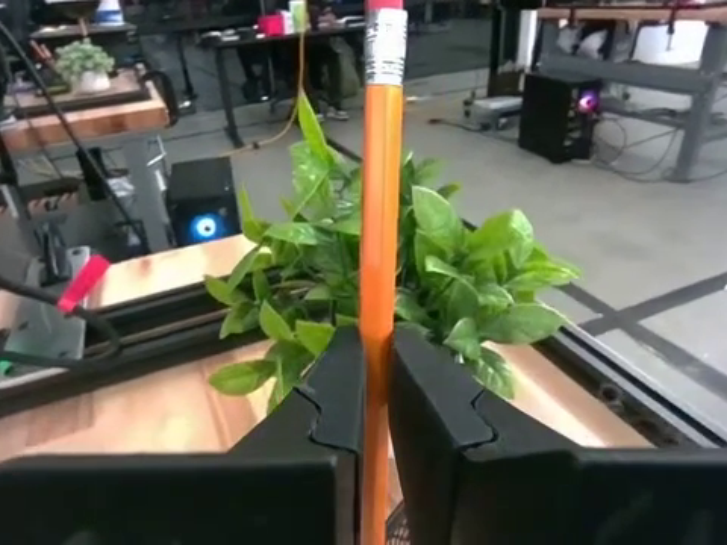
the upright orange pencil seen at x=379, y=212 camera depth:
3.8 inches
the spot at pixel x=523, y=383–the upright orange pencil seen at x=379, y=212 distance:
9.4 inches
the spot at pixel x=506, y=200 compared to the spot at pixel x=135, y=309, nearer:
the spot at pixel x=135, y=309
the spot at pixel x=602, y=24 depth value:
119.9 inches
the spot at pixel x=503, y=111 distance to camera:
143.9 inches
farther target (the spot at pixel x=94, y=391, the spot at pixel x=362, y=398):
the spot at pixel x=94, y=391
